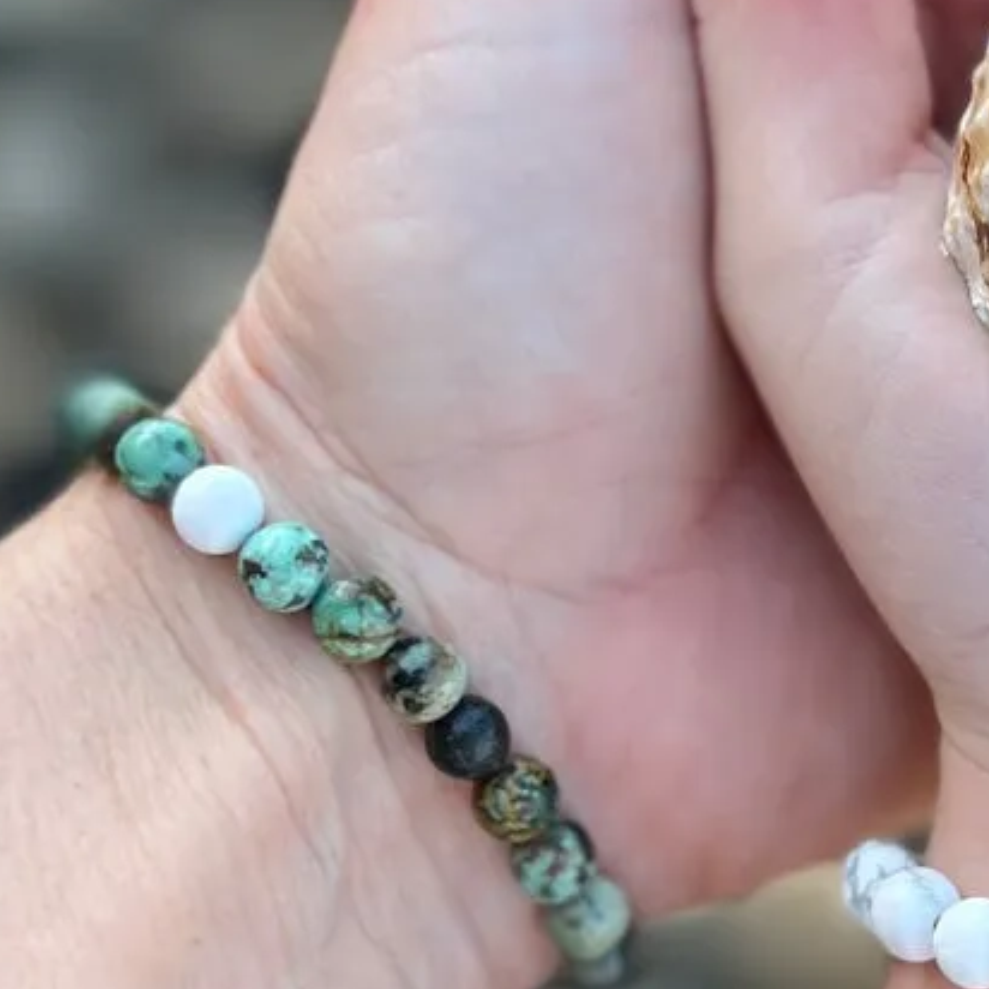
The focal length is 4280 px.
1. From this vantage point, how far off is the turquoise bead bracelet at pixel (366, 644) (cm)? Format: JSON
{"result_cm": 31.9}
